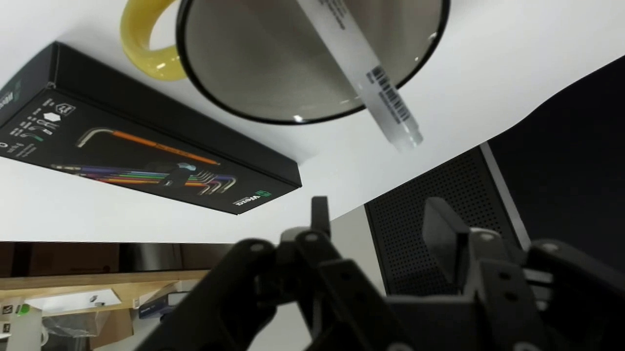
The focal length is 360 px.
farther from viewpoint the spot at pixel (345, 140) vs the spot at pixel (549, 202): the spot at pixel (549, 202)
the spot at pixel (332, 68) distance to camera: 17.3 cm
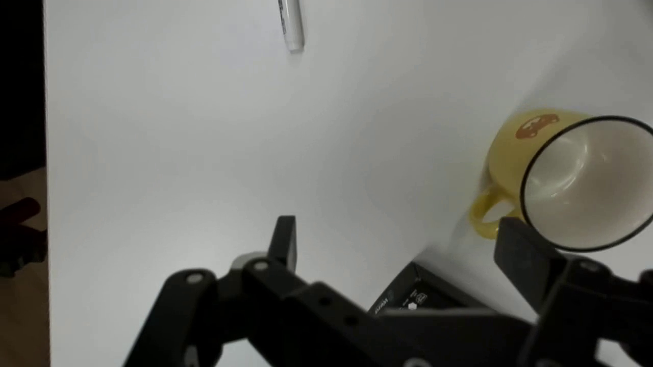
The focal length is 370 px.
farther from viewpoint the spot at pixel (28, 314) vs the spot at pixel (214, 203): the spot at pixel (28, 314)
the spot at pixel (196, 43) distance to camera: 31.8 cm
